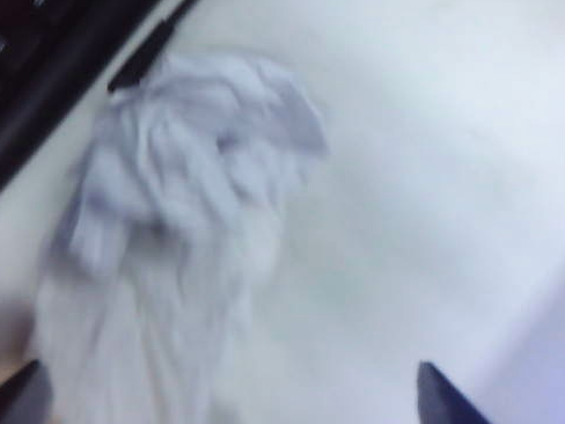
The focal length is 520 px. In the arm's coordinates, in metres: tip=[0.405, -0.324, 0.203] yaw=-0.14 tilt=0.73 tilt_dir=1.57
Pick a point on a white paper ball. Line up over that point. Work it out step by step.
White paper ball: pixel (183, 225)
Spot straight below the gripper: (286, 320)
Offset right in the image ≈ -0.040 m
Offset up in the image ≈ 0.034 m
Image right, in the arm's axes = (cos(yaw), sin(yaw)) = (cos(-0.14), sin(-0.14)) = (0.990, -0.140)
Image up, in the arm's axes = (-sin(yaw), cos(yaw)) = (0.140, 0.990)
Move = offset right × image right + offset up × image up = -0.040 × (0.990, -0.140) + 0.034 × (0.140, 0.990) = (-0.035, 0.039) m
New position = tip + move = (0.405, -0.324) + (-0.035, 0.039) = (0.370, -0.285) m
Length of the move = √((-0.035)² + 0.039²) = 0.052 m
Lined up to begin with (within 0.02 m)? 0.052 ≥ 0.02, so no
